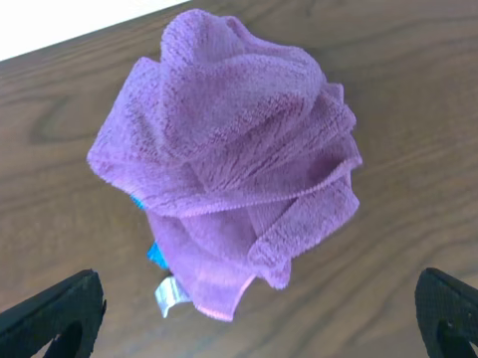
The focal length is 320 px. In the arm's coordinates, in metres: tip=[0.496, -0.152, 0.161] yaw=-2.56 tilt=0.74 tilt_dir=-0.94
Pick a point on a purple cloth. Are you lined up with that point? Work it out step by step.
Purple cloth: pixel (224, 144)
Going straight down, the gripper lands at: (263, 286)
Gap right in the picture ≈ -0.022 m
Gap up in the picture ≈ 0.083 m
Picture right, in the arm's axes = (cos(yaw), sin(yaw)) = (cos(-2.56), sin(-2.56)) = (-0.836, -0.549)
Picture up, in the arm's axes = (-sin(yaw), cos(yaw)) = (0.549, -0.836)
Move = gap right × picture right + gap up × picture up = -0.022 × (-0.836, -0.549) + 0.083 × (0.549, -0.836) = (0.064, -0.057) m
Goal = tip + move = (0.496, -0.152) + (0.064, -0.057) = (0.560, -0.209) m
Distance to move = √(0.064² + (-0.057)²) = 0.086 m
Lined up (within 0.02 m)? 0.086 ≥ 0.02, so no
